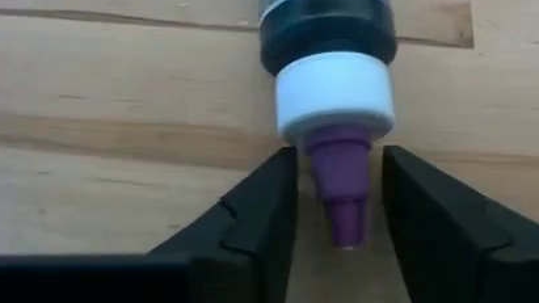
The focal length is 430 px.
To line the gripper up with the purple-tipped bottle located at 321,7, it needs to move 0.3 inches left.
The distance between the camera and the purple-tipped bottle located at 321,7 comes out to 3.7 inches.
